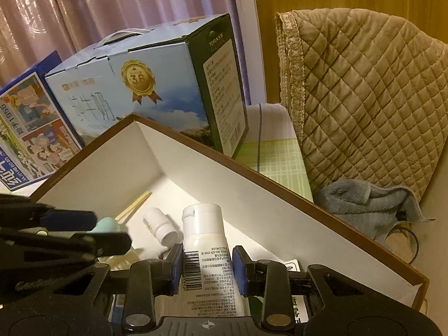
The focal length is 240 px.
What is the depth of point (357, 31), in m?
0.256
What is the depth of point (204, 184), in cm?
26.2
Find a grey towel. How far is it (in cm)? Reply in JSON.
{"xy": [366, 202], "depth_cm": 43.1}
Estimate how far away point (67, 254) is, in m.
0.117
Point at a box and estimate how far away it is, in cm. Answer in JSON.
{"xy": [305, 225], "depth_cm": 16.5}
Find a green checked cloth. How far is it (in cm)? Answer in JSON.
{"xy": [273, 161], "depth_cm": 34.0}
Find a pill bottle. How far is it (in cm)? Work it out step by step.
Location: (160, 225)
Edge pixels: (153, 235), (171, 220)
Apparent size = √((171 - 153)² + (235 - 220)²) = 23 px
Actual size ≈ 2.8 cm
Distance from the camera = focal length · actual size / apparent size = 240 · 2.8 / 23 = 29.2 cm
